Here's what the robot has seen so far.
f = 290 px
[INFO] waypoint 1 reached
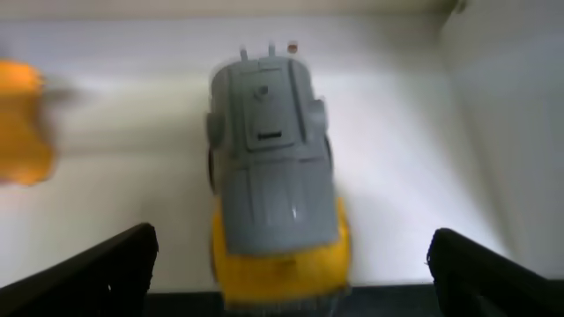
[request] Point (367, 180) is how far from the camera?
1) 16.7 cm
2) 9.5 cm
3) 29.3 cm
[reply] 1
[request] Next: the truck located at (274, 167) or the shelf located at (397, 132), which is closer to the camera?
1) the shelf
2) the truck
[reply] 2
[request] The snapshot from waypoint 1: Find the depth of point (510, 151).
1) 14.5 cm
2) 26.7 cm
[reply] 1
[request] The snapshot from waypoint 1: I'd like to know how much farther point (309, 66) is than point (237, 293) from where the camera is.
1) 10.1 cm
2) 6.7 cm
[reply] 1
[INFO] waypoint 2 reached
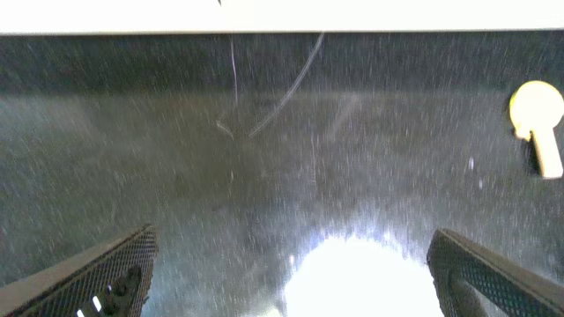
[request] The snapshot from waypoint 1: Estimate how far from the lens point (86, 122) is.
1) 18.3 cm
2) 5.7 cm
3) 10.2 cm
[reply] 1
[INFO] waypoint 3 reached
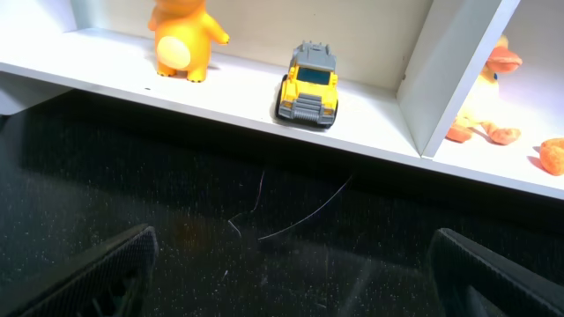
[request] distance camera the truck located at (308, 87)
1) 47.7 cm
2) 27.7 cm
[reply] 2
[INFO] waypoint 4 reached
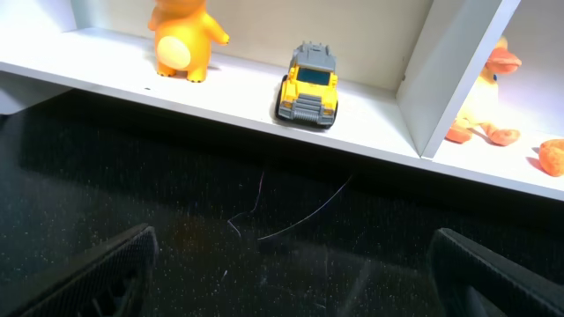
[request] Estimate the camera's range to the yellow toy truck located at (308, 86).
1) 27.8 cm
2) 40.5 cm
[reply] 1
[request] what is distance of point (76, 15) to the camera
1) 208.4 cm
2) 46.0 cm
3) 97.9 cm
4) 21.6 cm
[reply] 2
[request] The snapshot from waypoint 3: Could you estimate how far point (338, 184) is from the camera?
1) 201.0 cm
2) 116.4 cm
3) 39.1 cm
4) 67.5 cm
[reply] 3
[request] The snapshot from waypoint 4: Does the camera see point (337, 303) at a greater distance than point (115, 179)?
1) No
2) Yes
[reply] 1
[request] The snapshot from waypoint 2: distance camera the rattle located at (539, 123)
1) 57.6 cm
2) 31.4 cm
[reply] 2
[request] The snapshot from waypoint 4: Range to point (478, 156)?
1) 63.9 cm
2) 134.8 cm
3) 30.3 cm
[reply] 3
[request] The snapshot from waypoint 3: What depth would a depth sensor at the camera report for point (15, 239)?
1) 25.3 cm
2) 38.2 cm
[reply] 1
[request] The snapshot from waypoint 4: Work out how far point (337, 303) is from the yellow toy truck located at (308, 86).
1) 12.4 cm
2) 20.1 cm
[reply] 2
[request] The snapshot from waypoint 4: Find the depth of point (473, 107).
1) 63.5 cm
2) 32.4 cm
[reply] 2
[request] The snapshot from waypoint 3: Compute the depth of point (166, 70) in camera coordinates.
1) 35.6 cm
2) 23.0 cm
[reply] 1
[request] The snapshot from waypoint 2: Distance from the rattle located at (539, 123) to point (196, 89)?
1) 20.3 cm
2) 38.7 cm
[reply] 2
